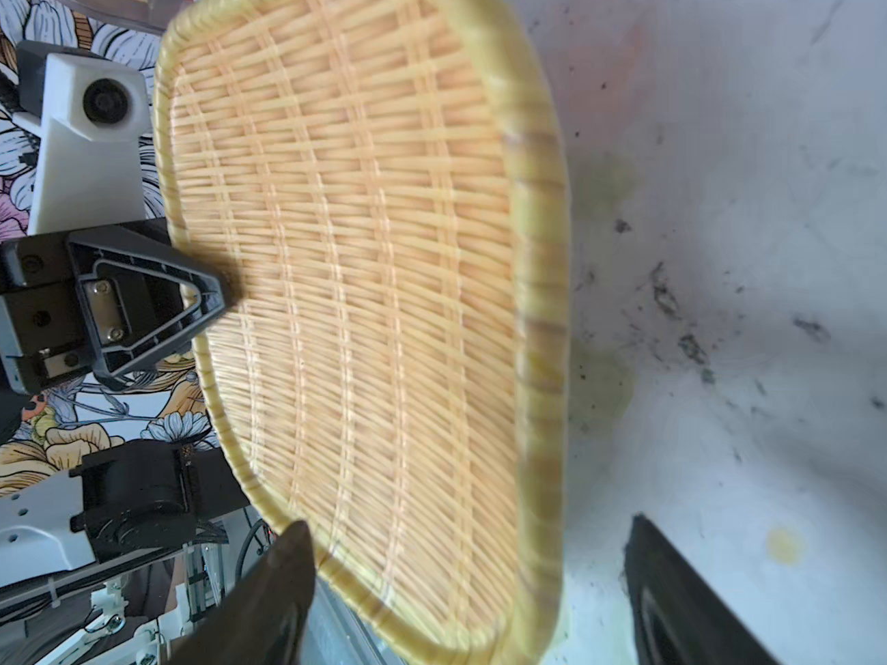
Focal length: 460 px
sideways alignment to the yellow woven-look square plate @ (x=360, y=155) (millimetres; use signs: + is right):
-35
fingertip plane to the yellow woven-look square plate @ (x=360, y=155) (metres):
0.079
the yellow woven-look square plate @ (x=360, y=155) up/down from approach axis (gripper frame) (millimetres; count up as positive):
56
